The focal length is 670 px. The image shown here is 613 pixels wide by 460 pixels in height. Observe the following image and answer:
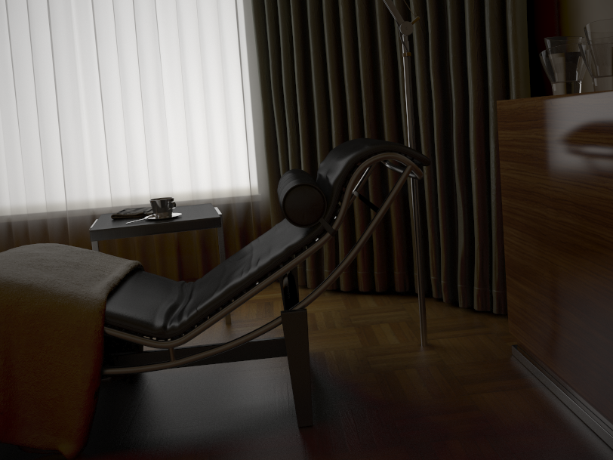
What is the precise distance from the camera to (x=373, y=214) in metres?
3.21

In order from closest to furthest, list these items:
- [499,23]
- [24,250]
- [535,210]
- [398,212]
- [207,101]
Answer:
[535,210]
[24,250]
[499,23]
[398,212]
[207,101]

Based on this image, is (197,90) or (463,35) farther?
(197,90)

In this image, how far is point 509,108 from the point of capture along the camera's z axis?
212cm

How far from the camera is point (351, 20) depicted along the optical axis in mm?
3100

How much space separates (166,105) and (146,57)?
0.90 feet

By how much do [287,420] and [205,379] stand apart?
1.57 feet

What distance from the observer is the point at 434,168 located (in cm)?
299

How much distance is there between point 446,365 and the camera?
7.69 feet

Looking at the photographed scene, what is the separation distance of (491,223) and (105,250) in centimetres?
210

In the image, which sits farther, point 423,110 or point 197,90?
point 197,90

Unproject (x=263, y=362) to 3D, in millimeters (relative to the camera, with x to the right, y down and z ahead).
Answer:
(-159, 485, 2531)

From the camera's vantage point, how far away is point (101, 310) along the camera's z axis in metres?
1.92

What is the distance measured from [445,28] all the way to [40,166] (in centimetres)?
226

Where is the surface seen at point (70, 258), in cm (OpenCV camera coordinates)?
(-78, 9, 226)

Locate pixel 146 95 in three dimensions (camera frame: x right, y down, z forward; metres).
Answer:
(-0.87, -0.73, 3.59)

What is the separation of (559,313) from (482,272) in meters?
0.91

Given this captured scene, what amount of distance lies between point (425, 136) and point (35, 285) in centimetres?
175

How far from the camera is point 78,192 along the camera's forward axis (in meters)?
3.66

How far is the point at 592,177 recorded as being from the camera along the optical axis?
161 cm

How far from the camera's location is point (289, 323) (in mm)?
1931

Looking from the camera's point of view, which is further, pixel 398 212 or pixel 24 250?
pixel 398 212

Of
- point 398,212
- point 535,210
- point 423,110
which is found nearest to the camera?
point 535,210
